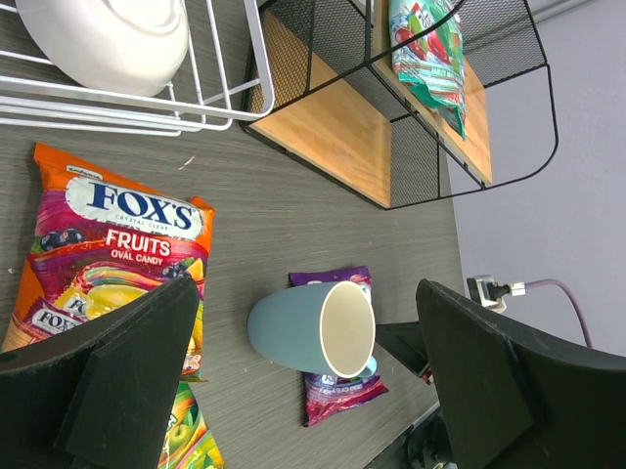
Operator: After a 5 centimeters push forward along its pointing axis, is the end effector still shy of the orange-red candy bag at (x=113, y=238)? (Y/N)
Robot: Y
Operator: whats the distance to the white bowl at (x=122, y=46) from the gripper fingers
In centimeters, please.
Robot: 20.5
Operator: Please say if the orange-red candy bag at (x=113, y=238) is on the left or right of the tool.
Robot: left
